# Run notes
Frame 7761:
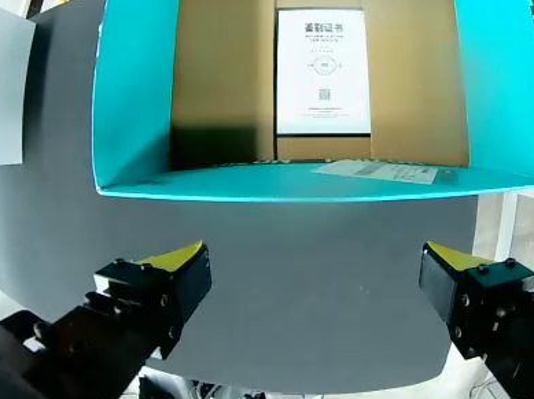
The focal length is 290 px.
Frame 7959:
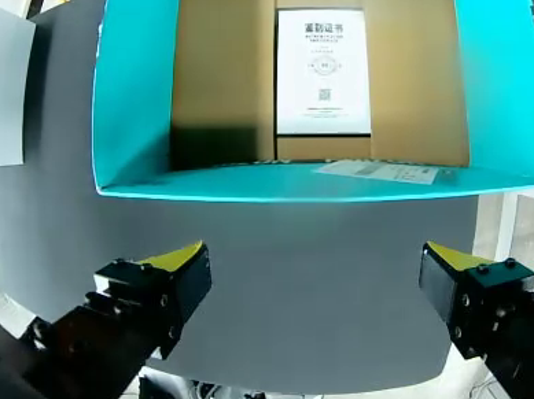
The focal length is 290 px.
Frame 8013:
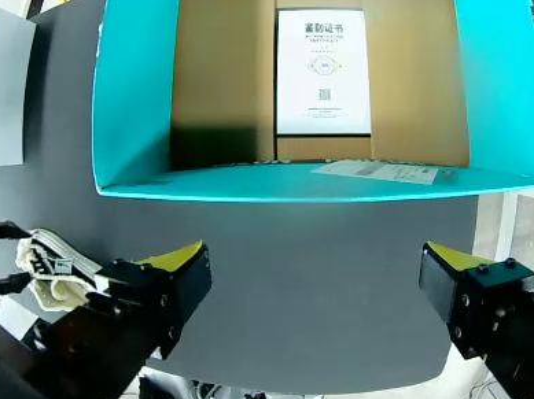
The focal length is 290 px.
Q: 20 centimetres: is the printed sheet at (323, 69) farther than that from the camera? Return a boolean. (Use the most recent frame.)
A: True
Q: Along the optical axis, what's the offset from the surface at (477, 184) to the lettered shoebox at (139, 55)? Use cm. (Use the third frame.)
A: By about 7.1 centimetres.
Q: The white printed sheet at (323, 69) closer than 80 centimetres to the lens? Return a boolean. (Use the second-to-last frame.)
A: True
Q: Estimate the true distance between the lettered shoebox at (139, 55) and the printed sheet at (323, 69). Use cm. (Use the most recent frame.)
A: roughly 21.8 centimetres
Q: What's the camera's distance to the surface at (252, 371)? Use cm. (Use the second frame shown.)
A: 42.3 centimetres from the camera.
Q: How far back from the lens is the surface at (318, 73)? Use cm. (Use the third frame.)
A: 32.0 centimetres, roughly.
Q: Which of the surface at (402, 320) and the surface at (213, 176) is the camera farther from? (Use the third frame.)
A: The surface at (402, 320) is more distant.
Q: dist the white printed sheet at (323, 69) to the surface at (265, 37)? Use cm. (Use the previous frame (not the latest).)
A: It comes to 8.5 centimetres.
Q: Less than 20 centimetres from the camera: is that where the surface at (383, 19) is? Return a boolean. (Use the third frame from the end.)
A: False
